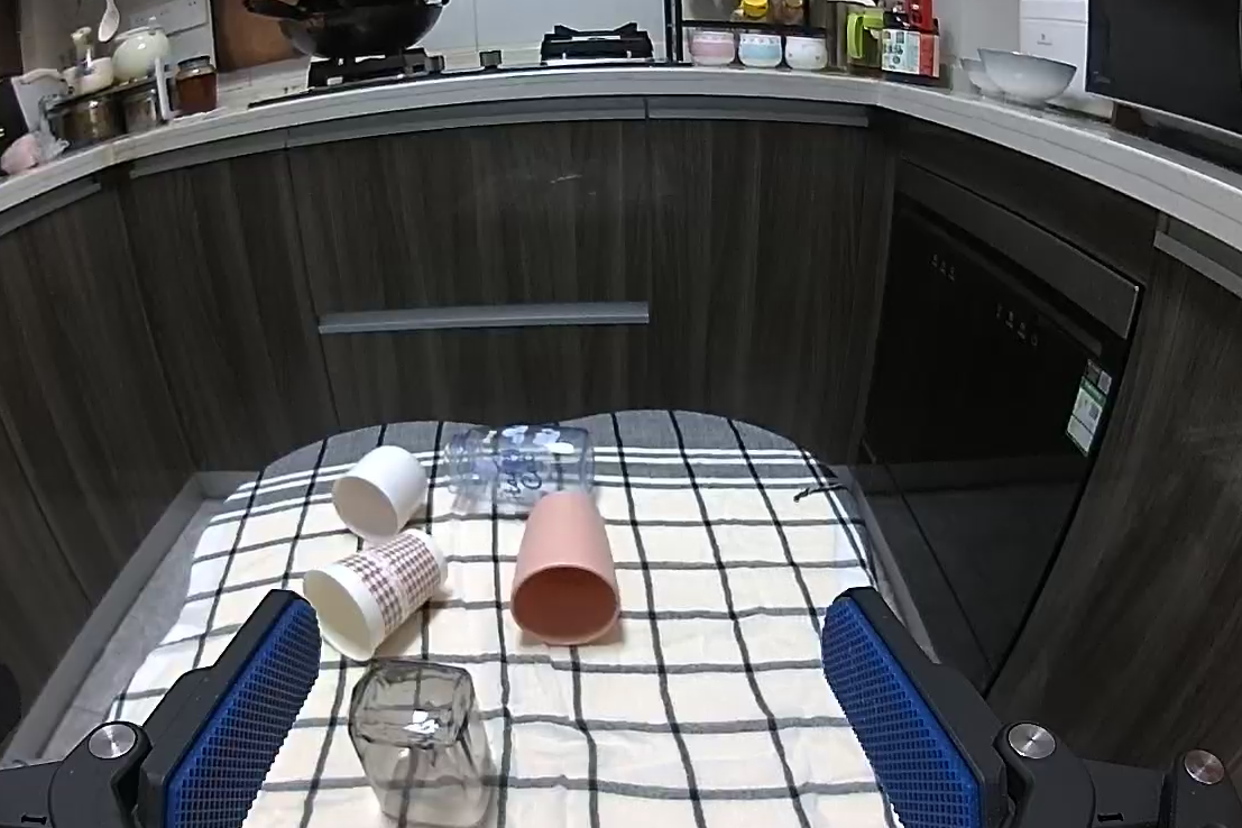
The checked cloth @ (672, 813) lies, in relation to the patterned paper cup @ (374, 591), on the right side of it in the image.
Left/right direction to push the checked cloth @ (672, 813) to the white cup @ (380, 491): left.
Left/right direction to push the pink cup @ (566, 564) to the patterned paper cup @ (374, 591): left.
the white cup @ (380, 491) is the destination; in depth from the camera, the checked cloth @ (672, 813) goes farther
In this shot, the vertical image direction of the checked cloth @ (672, 813) with respect to the patterned paper cup @ (374, 591) is down.
Vertical direction in the photo, the pink cup @ (566, 564) to the checked cloth @ (672, 813): down.
Toward the white cup @ (380, 491), the checked cloth @ (672, 813) must move in the image in this vertical direction: up.
